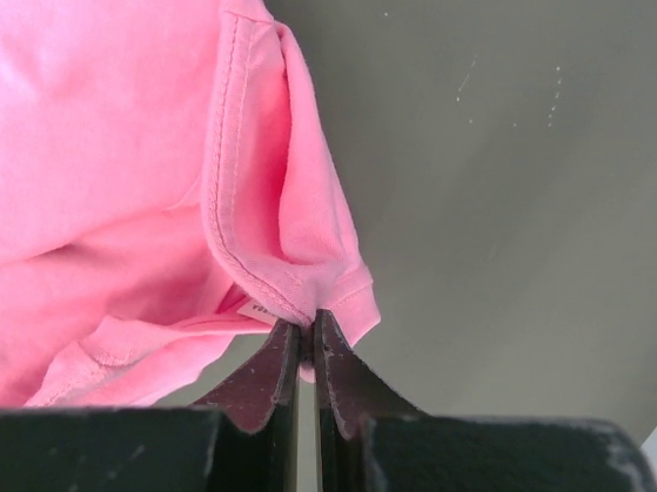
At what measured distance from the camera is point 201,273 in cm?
19.7

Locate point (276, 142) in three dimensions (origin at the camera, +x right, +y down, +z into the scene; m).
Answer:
(-0.018, -0.036, 0.159)

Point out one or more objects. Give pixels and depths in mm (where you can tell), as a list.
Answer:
- small white tag (259,310)
- pink t-shirt (99,146): 173 mm

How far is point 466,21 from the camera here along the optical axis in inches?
8.03

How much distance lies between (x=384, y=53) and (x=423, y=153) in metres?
0.05

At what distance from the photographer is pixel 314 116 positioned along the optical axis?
155 millimetres

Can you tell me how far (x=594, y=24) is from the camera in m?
0.22

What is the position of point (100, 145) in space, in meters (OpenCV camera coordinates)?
(-0.086, -0.038, 0.173)

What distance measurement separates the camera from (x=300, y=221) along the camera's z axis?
0.15 metres

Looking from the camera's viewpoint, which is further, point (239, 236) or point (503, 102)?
point (503, 102)

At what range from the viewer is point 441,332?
0.839 feet

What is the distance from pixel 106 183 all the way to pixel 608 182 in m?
0.24

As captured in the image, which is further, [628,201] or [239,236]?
[628,201]

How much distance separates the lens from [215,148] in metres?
0.14

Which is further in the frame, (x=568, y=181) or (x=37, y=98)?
(x=568, y=181)

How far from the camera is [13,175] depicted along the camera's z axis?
0.17m

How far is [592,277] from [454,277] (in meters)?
0.09
